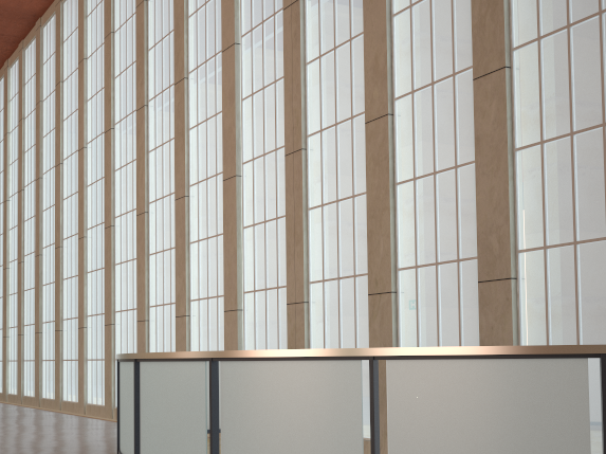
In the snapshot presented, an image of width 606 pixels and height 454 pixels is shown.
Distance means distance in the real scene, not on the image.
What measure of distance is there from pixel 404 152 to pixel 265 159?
18.7 feet

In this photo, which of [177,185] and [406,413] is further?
[177,185]

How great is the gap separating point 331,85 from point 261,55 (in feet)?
11.8

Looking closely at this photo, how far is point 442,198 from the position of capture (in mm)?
17419

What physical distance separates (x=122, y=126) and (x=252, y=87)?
9.97 meters

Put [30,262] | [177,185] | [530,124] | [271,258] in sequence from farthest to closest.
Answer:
[30,262] → [177,185] → [271,258] → [530,124]

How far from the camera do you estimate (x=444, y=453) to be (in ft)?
29.6

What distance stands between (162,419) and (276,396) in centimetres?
250

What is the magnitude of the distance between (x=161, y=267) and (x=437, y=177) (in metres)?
13.5

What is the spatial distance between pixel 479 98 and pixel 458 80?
35.2 inches

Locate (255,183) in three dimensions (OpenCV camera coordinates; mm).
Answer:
(-1215, -1089, 23835)

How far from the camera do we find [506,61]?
1605 cm

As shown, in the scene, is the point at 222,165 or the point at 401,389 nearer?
the point at 401,389

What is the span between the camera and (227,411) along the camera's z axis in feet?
35.4

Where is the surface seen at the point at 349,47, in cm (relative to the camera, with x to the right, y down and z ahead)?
(97, -380, 2044)

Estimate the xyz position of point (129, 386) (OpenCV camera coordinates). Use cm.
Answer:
(-257, 236, 1359)

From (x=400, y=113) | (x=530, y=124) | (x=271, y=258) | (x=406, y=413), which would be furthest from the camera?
(x=271, y=258)

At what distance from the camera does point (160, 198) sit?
29.3m

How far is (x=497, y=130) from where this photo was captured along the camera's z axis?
1607 cm

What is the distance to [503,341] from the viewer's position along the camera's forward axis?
51.1 feet

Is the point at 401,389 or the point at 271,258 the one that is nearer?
the point at 401,389

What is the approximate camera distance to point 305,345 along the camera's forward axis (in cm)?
2100

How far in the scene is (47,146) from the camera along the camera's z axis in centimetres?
4143
